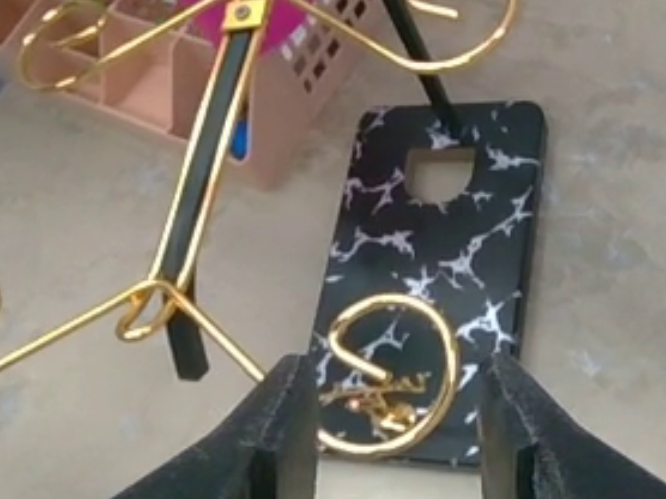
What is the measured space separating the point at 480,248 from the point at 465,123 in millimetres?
103

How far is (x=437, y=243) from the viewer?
0.634m

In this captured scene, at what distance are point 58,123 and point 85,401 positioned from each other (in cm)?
27.6

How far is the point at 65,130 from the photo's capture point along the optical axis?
2.786ft

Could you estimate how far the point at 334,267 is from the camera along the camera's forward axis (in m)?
0.654

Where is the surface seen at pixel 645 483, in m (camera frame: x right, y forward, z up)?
(0.031, 0.089, -0.023)

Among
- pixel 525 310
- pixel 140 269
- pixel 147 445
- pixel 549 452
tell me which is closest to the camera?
pixel 549 452

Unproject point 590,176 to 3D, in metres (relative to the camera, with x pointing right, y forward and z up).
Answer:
(0.177, 0.636, 0.050)

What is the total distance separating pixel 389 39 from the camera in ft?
2.504

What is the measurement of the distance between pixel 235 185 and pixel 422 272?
19.2cm

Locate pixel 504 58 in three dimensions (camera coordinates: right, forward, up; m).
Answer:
(0.131, 0.710, 0.144)

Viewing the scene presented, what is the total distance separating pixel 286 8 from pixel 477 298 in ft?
0.734

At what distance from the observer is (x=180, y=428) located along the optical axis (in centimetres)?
66.4

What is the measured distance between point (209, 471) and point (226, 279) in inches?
24.23

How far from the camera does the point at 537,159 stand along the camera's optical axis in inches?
25.05

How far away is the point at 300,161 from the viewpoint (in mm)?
734

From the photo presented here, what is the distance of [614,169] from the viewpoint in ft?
2.073

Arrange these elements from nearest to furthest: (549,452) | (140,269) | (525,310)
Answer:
(549,452) → (525,310) → (140,269)

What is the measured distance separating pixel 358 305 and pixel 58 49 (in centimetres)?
37.5

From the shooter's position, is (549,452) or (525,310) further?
(525,310)

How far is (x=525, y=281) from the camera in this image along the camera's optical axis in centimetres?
60.3
